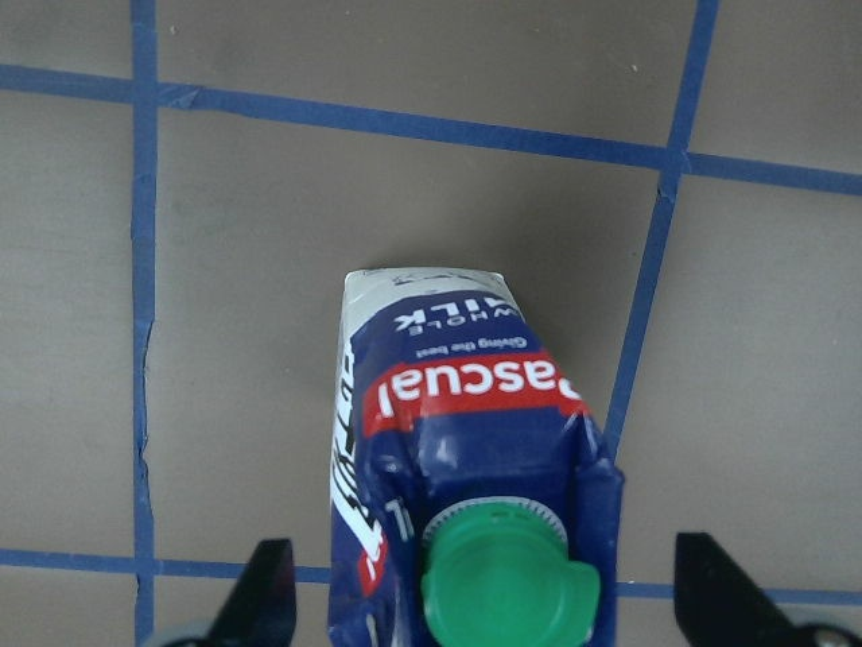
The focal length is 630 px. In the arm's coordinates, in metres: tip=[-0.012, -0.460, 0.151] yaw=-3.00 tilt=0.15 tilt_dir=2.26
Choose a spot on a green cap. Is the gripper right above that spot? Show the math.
Green cap: pixel (511, 592)
Where the gripper would land: (433, 366)
Error right in the image ~ 0.001 m
Error up in the image ~ 0.014 m (measured in the arm's xy plane; from this camera angle, the point appears below the landing spot)
Image right, in the arm's axes = (cos(yaw), sin(yaw)) = (cos(-3.00), sin(-3.00)) = (-0.990, -0.141)
Image up, in the arm's axes = (-sin(yaw), cos(yaw)) = (0.141, -0.990)
Move = error right * image right + error up * image up = 0.001 * (-0.990, -0.141) + 0.014 * (0.141, -0.990) = (0.001, -0.014) m
Goal = tip + move = (-0.012, -0.460) + (0.001, -0.014) = (-0.011, -0.474) m
Distance to move = sqrt(0.001**2 + (-0.014)**2) = 0.014 m
Lined up (within 0.02 m)? 0.014 < 0.02, so yes
